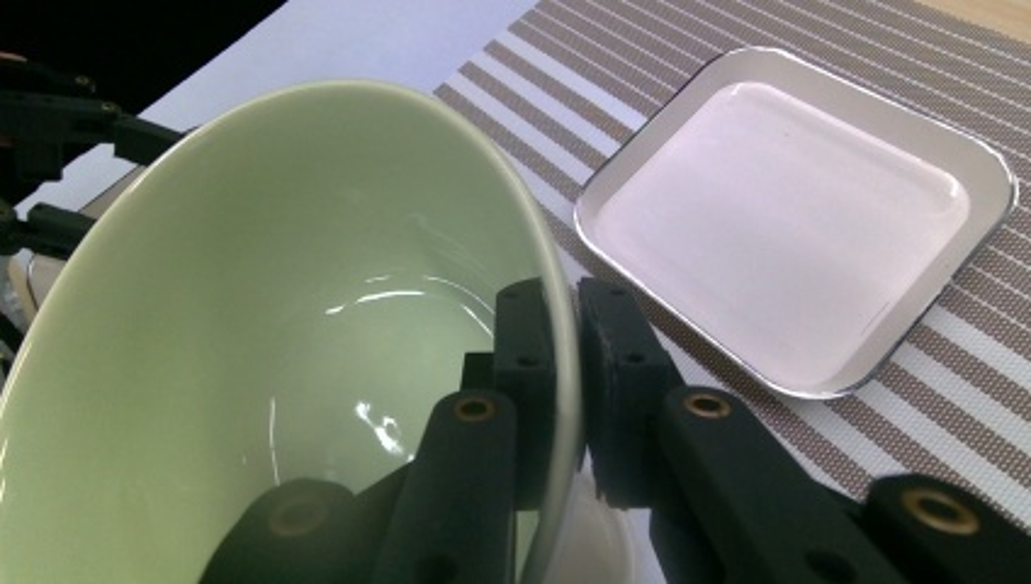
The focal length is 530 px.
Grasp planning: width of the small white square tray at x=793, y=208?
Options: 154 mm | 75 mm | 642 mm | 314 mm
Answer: 154 mm
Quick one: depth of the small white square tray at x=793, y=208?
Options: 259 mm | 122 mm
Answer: 259 mm
